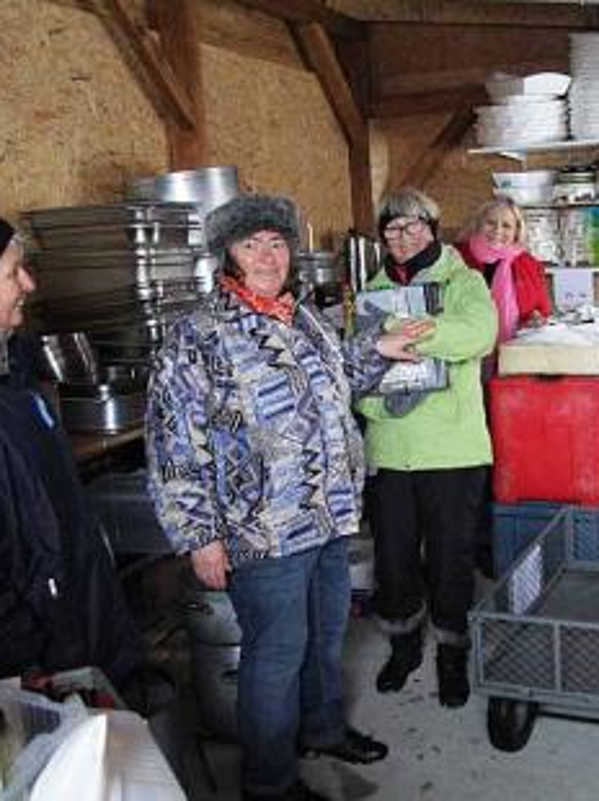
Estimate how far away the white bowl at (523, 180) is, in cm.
475.4
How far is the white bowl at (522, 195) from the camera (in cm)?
477.7
